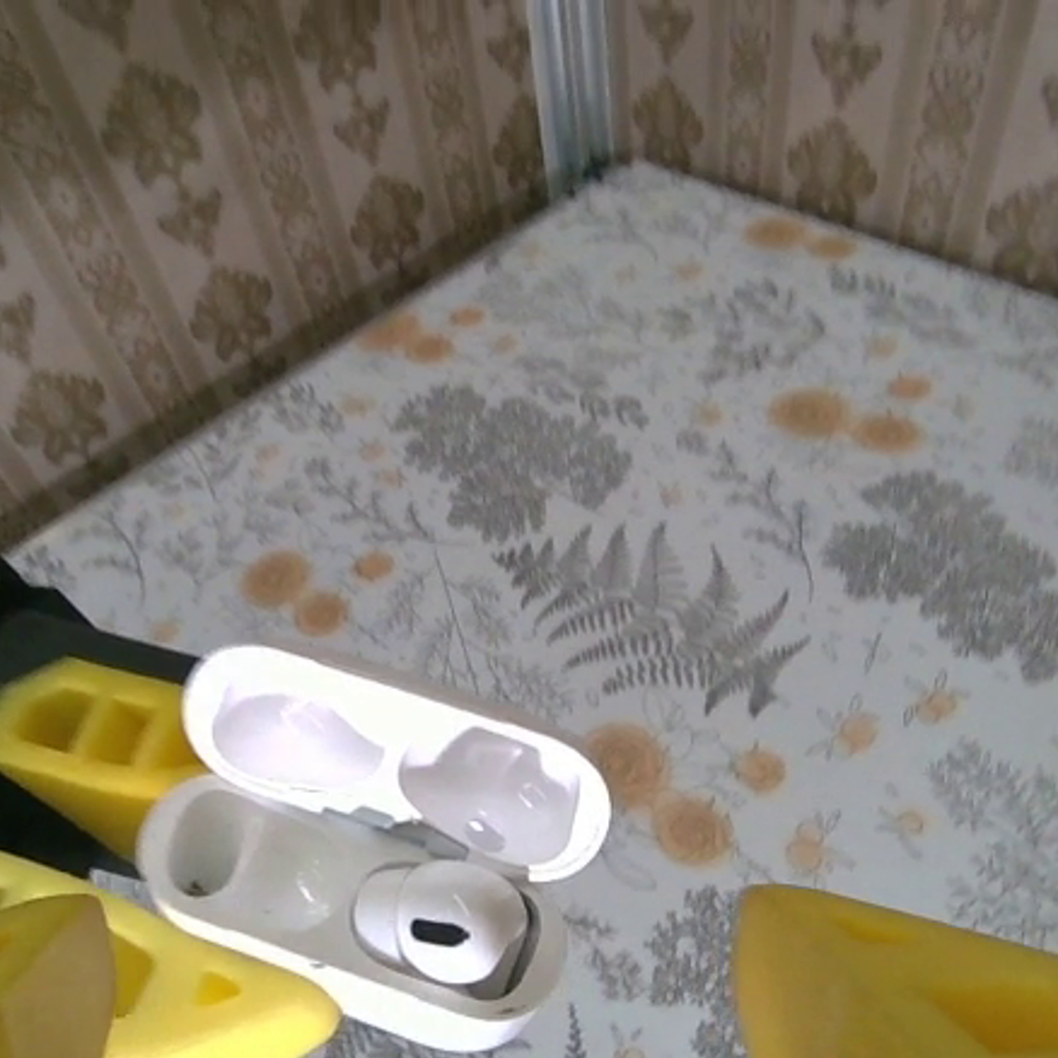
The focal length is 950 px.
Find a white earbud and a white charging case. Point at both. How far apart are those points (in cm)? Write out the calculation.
White earbud: pixel (445, 919), depth ≈ 12.2 cm
White charging case: pixel (353, 771), depth ≈ 13.0 cm
Difference in the image plane ≈ 2.1 cm
Depth difference = 13.0 - 12.2 = 0.8 cm
Straight-line distance = √(difference in the image plane² + depth difference²) = √(2.1² + 0.8²) = 2.2 cm
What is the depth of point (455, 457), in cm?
55.4
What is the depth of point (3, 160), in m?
0.542
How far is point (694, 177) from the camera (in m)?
0.719
